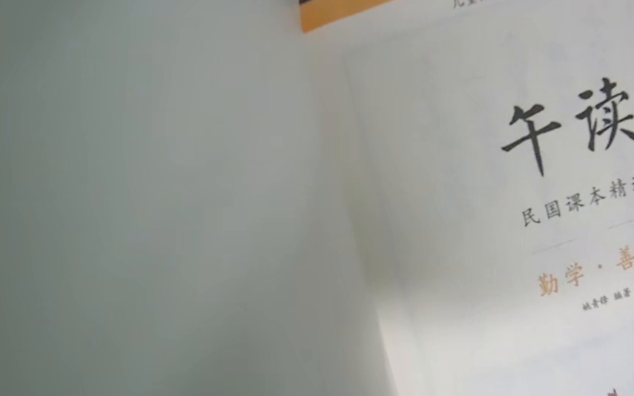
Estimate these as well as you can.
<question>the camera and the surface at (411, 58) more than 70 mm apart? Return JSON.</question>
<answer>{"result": true}</answer>
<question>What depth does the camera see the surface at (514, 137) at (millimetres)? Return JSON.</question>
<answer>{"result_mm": 160}</answer>
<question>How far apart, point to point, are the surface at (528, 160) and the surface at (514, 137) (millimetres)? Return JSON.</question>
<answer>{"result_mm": 9}</answer>
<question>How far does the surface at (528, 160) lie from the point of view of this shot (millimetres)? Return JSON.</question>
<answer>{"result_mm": 159}</answer>
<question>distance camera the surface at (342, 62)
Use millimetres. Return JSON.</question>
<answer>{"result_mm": 166}</answer>
